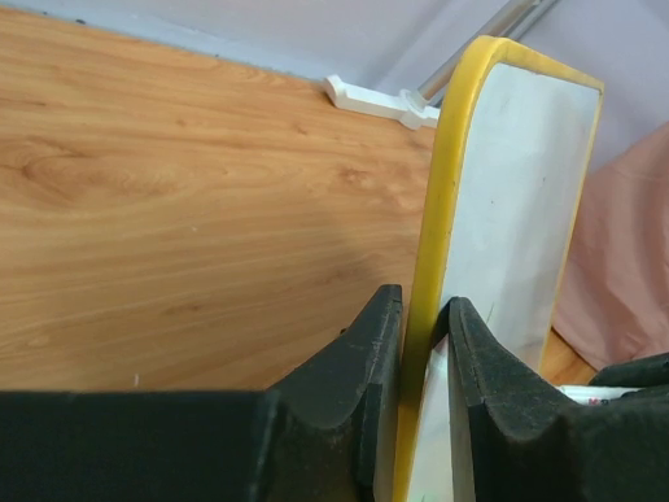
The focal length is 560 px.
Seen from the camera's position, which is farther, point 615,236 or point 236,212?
point 615,236

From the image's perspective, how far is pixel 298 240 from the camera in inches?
18.35

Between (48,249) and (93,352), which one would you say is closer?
(93,352)

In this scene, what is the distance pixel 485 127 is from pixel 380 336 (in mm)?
59

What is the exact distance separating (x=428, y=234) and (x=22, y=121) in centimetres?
33.1

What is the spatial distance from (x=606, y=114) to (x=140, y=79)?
0.679 m

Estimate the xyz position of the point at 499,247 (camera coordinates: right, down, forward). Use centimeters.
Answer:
(5.4, -0.1, 17.7)

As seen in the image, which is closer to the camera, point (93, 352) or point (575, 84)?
point (575, 84)

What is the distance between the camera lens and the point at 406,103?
784mm

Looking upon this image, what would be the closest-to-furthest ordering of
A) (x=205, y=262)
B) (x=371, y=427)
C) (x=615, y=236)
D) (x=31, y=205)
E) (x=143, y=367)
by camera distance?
(x=371, y=427) < (x=143, y=367) < (x=31, y=205) < (x=205, y=262) < (x=615, y=236)

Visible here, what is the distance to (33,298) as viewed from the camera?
0.302 metres

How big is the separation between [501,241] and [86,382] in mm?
216

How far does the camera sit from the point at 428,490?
16.6 cm

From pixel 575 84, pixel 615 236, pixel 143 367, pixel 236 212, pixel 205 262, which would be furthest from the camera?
pixel 615 236

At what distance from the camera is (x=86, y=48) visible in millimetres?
453

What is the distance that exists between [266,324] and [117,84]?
0.721 ft

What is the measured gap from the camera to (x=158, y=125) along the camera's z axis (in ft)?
1.475

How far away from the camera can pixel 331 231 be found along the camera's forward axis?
50.5cm

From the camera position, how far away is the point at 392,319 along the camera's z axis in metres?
0.118

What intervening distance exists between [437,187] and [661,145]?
2.160ft

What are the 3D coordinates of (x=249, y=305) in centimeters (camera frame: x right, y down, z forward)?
(-5.4, 3.6, 38.7)

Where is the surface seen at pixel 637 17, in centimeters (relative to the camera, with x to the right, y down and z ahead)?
(45.4, -35.3, 77.0)

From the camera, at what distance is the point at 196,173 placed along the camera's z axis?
0.441 m
